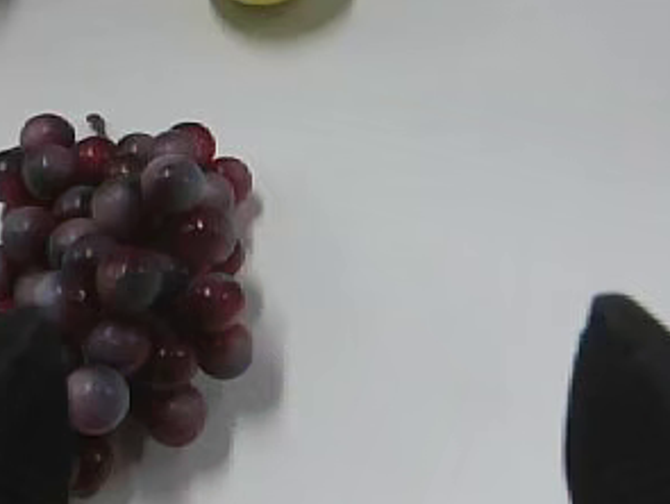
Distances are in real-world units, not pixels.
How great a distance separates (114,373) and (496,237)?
16.0cm

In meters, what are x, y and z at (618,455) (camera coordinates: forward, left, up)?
(0.108, -0.027, -0.019)

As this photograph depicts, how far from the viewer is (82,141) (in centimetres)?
38.1

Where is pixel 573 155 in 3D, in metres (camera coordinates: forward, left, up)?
(0.431, -0.093, 0.038)

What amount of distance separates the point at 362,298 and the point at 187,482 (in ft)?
0.285

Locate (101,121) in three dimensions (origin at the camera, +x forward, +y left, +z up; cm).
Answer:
(42.4, 8.9, 5.0)

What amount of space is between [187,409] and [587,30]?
0.242 metres

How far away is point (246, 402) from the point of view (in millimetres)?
372

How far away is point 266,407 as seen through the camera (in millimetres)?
371

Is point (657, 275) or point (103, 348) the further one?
point (657, 275)

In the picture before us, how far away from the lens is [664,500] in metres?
0.097

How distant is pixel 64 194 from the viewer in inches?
14.42

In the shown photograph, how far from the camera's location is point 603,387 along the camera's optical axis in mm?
111

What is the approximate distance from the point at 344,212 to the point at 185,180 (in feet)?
0.320

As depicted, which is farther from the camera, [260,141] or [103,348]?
[260,141]

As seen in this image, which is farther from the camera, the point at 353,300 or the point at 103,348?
the point at 353,300

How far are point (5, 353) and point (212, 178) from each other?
0.914 feet

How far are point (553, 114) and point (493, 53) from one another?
3.8cm

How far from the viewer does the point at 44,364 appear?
110 mm

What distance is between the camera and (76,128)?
0.422 meters

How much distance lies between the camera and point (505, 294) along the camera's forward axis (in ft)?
1.308
